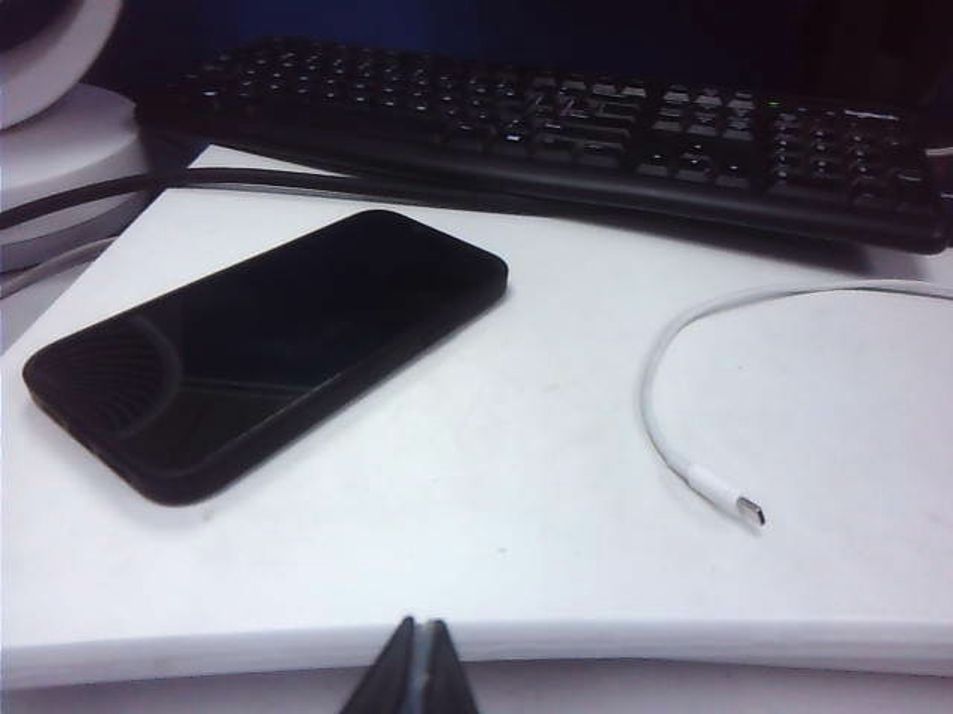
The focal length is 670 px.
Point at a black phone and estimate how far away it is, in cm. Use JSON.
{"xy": [189, 386], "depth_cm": 20.8}
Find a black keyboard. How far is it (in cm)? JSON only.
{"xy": [779, 164], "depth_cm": 34.0}
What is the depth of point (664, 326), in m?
0.278
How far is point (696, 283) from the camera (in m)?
0.308
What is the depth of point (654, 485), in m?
0.207
